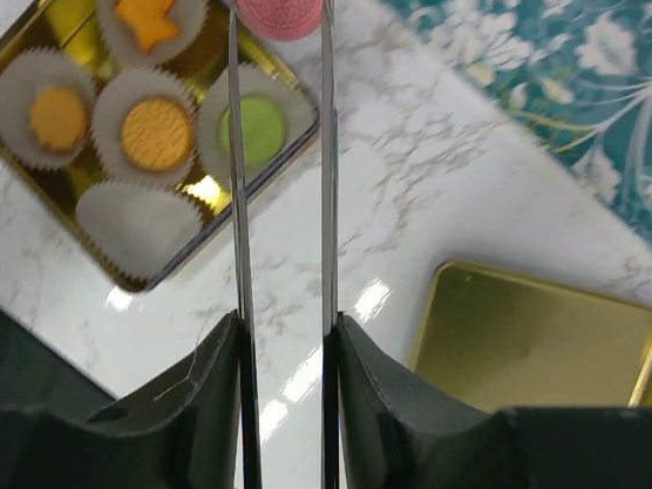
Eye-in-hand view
You're trying to reach the gold tray located at (506, 339). Move left or right?

Right.

What's the z-distance of the pink cookie located at (282, 8) from the camera? Report lengths in centimetres.

Approx. 19.7 cm.

How far left or right of the fingertips is the round orange cookie located at (157, 128)? Report lengths in centimetres.

Left 8.9 cm.

I'd like the distance from the camera to the round orange cookie located at (157, 128). Report lengths in centimetres.

Approx. 31.0 cm.

If the jaws kept going straight ahead, would they pass within 2 cm of the pink cookie located at (282, 8)?

No.

What distance is the gold tray located at (506, 339) from the camera at? Report lengths in centimetres.

Approx. 33.2 cm.

